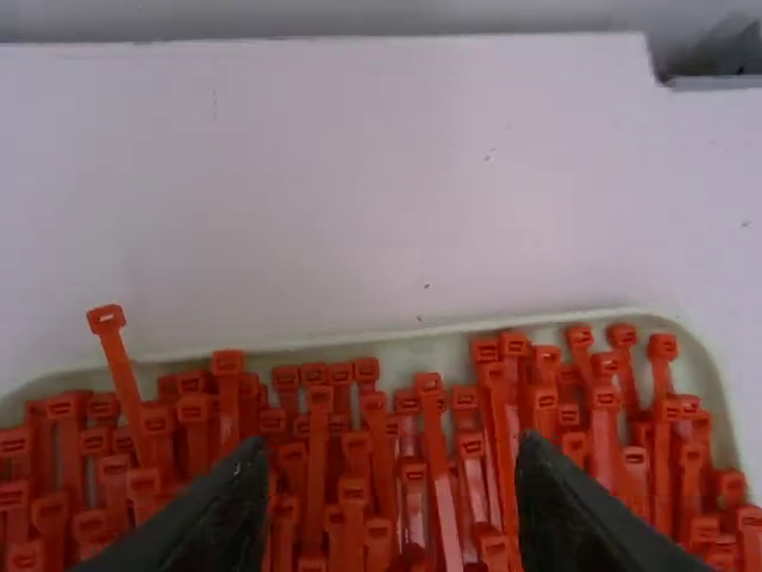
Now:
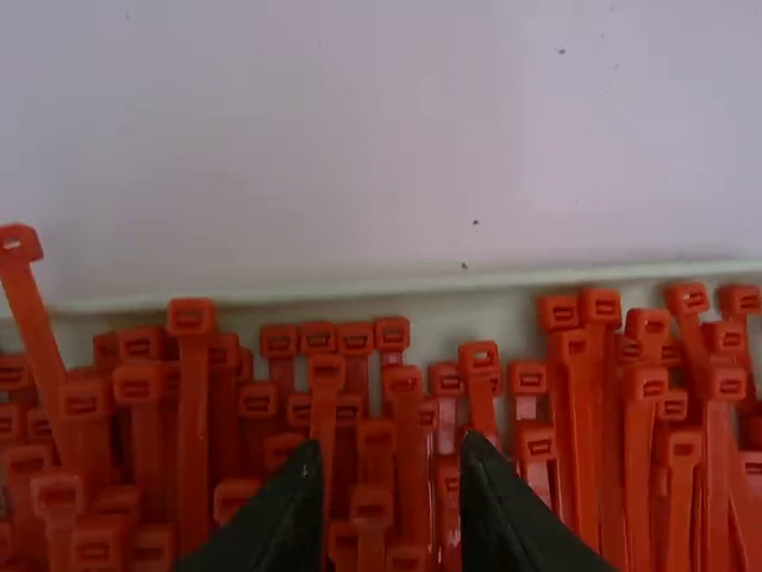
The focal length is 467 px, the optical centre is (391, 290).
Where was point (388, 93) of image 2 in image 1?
[360, 195]
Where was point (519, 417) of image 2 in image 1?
[460, 426]
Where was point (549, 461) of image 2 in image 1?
[481, 457]
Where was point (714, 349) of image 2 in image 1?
[599, 373]
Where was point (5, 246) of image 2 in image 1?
[101, 319]
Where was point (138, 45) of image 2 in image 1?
[183, 170]
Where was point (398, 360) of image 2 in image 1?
[370, 388]
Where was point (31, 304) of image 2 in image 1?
[120, 357]
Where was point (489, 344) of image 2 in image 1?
[435, 375]
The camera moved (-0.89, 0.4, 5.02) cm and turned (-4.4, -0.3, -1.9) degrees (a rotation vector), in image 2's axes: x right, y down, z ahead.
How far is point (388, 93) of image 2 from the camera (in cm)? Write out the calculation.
Match in image 1: (360, 195)
Lens distortion: small
Without the rotation = (360, 195) rotated by (4.4, 0.3, 1.9) degrees = (366, 156)
Disparity in y = 156 - 93 = 63 px
Pixels from centre = 156 - 290 = -134 px
Depth = (focal length × move down - pixels from centre × move ahead) / disparity = (467 × 0.4 - (-134) × 5.02) / 63 = (186.8 - (-672.68)) / 63 = 859.48 / 63 = 13.6 cm
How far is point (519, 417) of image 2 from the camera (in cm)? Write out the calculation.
Match in image 1: (460, 426)
Lens distortion: small
Without the rotation = (460, 426) rotated by (4.4, 0.3, 1.9) degrees = (457, 390)
Disparity in x = 457 - 519 = -62 px
Pixels from centre = 457 - 391 = 66 px
Depth = (focal length × move right - pixels from centre × move ahead) / disparity = (467 × (-0.89) - 66 × 5.02) / (-62) = (-415.63 - 331.32) / (-62) = -746.95 / (-62) = 12.0 cm
